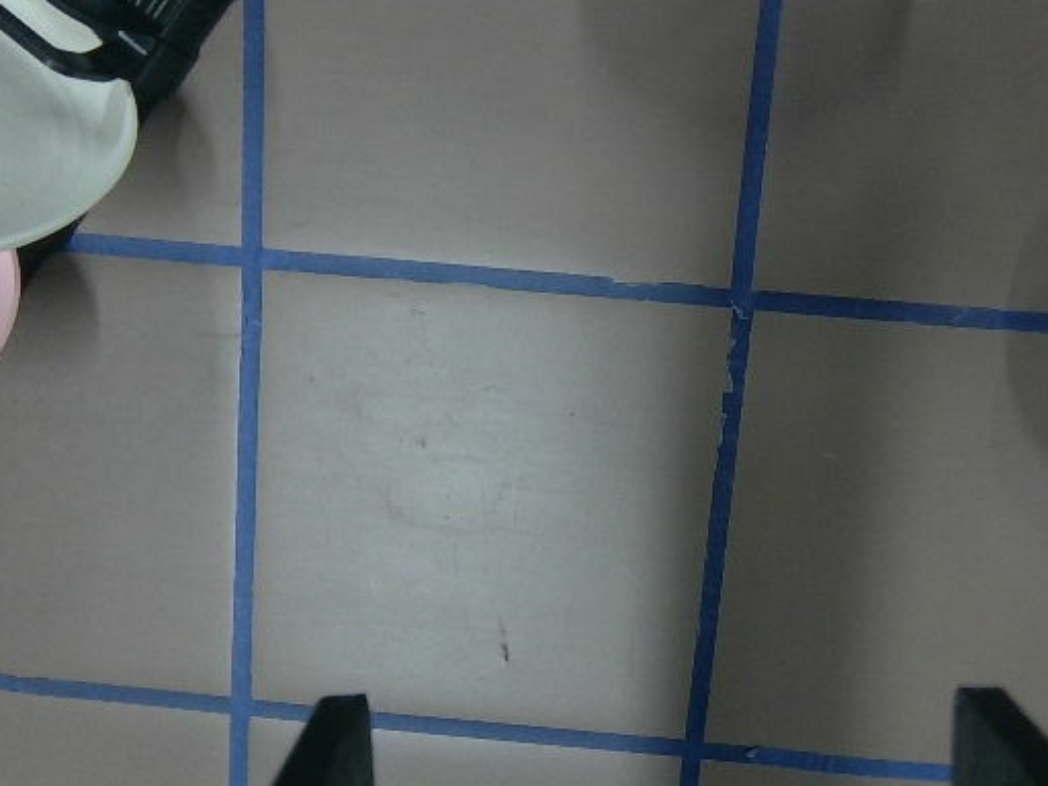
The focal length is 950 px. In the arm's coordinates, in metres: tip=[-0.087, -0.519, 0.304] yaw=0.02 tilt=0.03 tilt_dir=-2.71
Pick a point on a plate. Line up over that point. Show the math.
Plate: pixel (25, 142)
Going straight down, the gripper lands at: (629, 406)
Offset right in the image ~ -0.260 m
Offset up in the image ~ 0.130 m
Image right, in the arm's axes = (cos(yaw), sin(yaw)) = (cos(0.02), sin(0.02)) = (1.000, 0.020)
Image up, in the arm's axes = (-sin(yaw), cos(yaw)) = (-0.020, 1.000)
Move = offset right * image right + offset up * image up = -0.260 * (1.000, 0.020) + 0.130 * (-0.020, 1.000) = (-0.263, 0.125) m
Target = tip + move = (-0.087, -0.519) + (-0.263, 0.125) = (-0.350, -0.394) m
Length of the move = sqrt((-0.263)**2 + 0.125**2) = 0.291 m
Lined up to begin with (within 0.02 m)? 0.291 >= 0.02, so no
